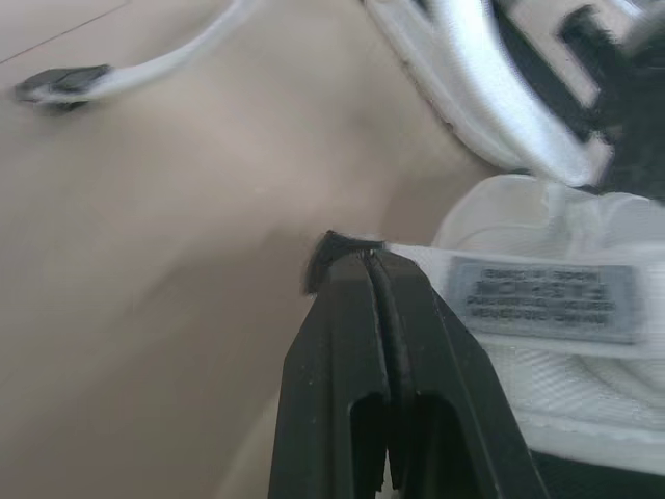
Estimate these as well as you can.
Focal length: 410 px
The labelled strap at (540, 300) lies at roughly 3.1 inches from the camera.
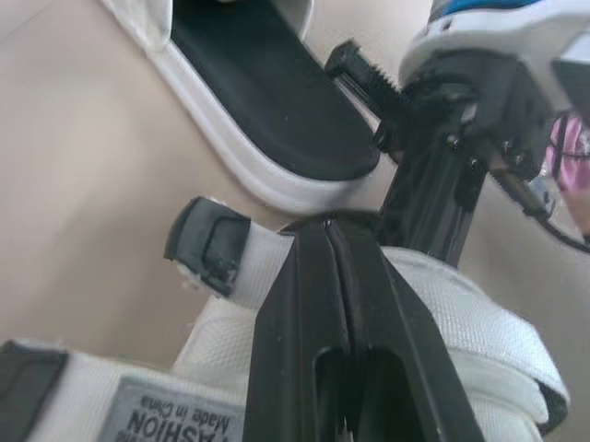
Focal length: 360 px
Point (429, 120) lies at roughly 5.8 inches from the camera.
